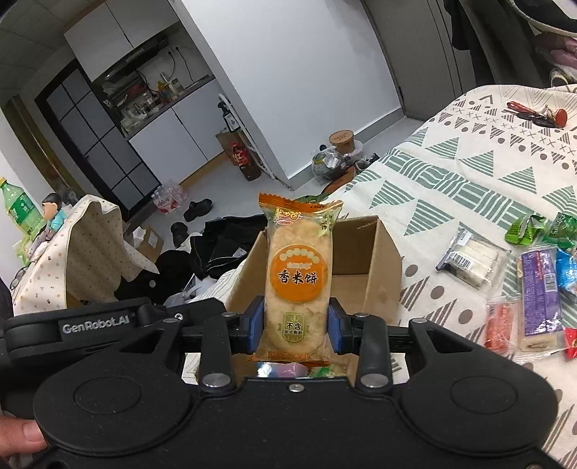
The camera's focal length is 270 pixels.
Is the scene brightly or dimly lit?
The scene is brightly lit.
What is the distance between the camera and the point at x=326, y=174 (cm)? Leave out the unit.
134.1
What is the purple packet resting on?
The purple packet is resting on the patterned tablecloth.
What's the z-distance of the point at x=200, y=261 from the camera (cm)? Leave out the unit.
108.6
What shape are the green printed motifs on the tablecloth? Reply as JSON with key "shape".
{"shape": "triangle"}
